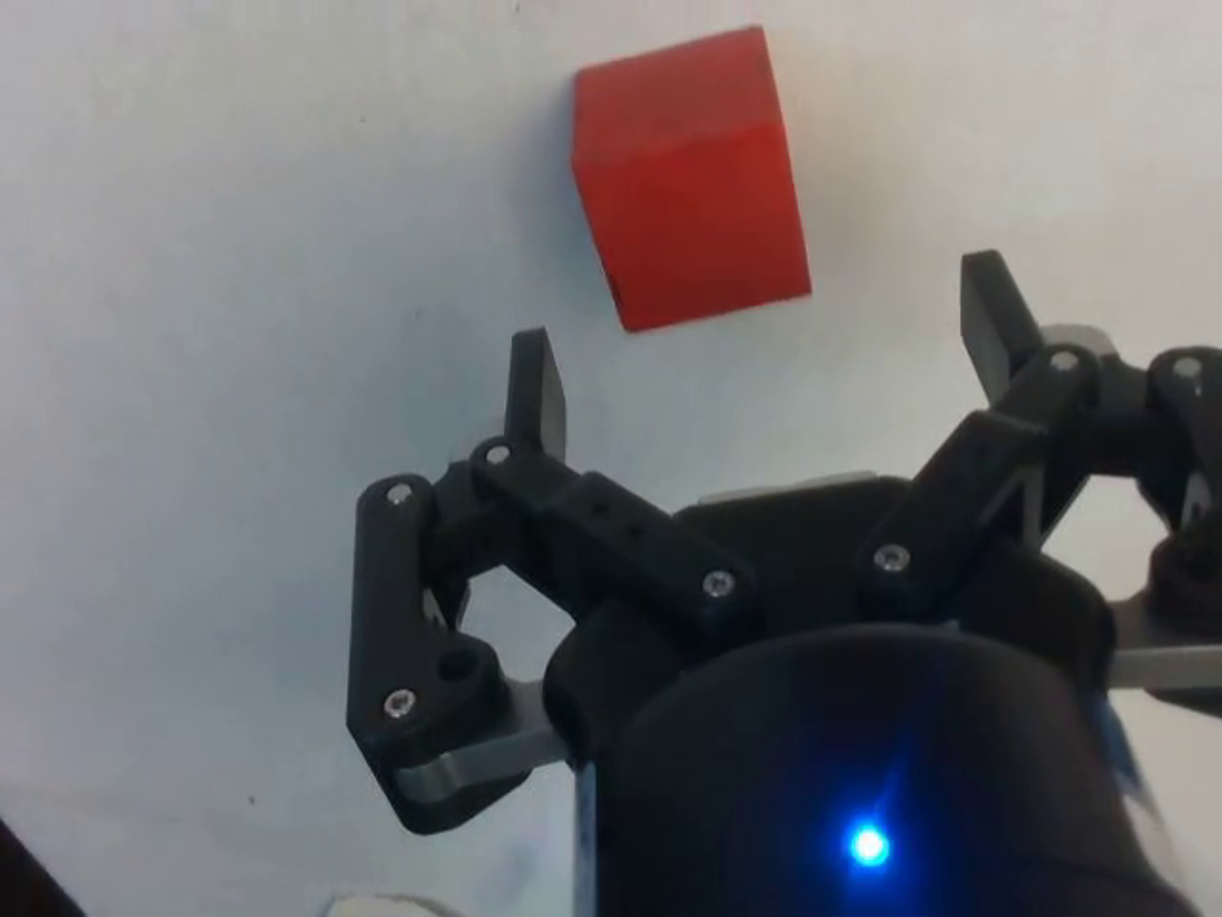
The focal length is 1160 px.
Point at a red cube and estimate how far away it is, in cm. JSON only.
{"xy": [680, 151], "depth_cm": 26.1}
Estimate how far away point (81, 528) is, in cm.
41.3
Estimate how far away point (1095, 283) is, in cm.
34.5
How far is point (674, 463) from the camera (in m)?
0.39
